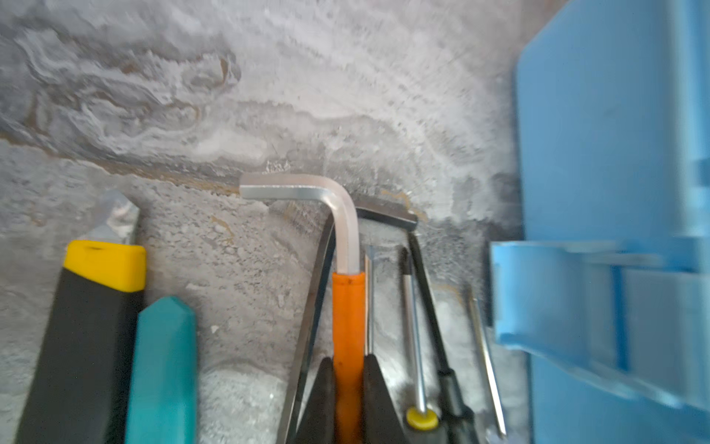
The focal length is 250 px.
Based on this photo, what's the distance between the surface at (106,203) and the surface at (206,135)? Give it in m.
Straight line: 0.053 metres.
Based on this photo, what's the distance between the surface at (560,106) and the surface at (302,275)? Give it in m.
Straight line: 0.136 metres.
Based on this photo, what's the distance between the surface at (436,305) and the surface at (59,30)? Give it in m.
Straight line: 0.228 metres.
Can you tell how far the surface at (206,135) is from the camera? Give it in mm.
I'd say 126 millimetres.
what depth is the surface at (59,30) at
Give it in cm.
The surface at (59,30) sits about 12.2 centimetres away.
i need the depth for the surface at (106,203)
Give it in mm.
115 millimetres from the camera.
